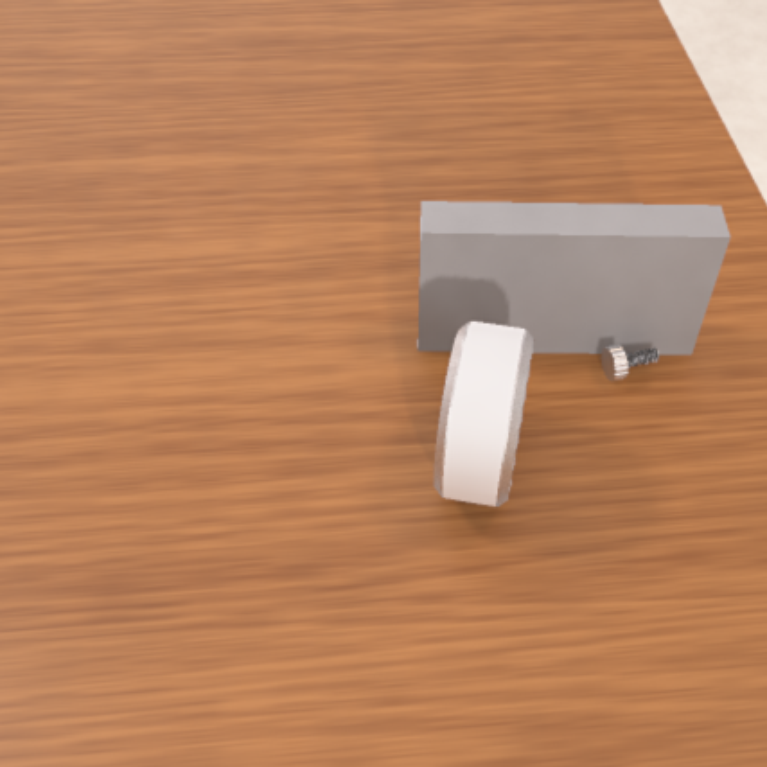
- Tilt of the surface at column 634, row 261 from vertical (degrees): 0
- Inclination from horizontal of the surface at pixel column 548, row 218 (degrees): 0
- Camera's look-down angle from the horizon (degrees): 48
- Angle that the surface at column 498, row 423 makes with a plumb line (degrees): 45
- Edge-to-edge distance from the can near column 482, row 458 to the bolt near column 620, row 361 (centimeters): 5.8
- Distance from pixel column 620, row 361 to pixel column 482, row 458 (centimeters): 13.5
